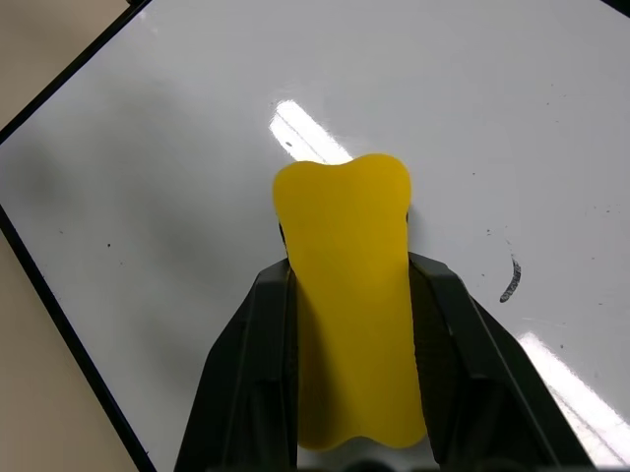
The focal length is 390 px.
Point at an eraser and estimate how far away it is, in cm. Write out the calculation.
Location: (349, 295)
Endpoints: (340, 164), (358, 437)
Size in pixels = sqrt((358 - 340)^2 + (437 - 164)^2) = 274 px
True size ≈ 6.4 cm
Depth = focal length * true size / size in pixels = 390 * 6.4 / 274 = 9.1 cm
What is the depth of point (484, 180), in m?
0.116
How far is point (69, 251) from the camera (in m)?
0.136
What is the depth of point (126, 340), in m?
0.125
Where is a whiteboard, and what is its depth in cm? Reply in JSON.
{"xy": [196, 147], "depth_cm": 13.5}
